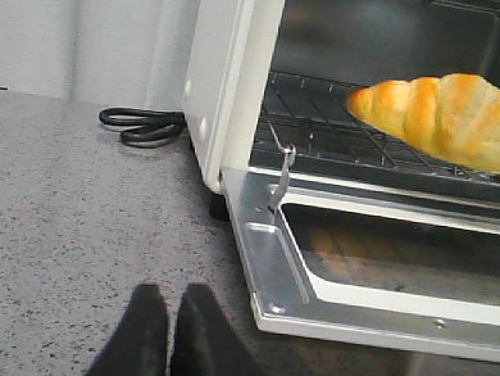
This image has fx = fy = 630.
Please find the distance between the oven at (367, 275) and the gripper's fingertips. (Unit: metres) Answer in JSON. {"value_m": 0.305}
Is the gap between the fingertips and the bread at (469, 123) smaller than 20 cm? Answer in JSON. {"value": false}
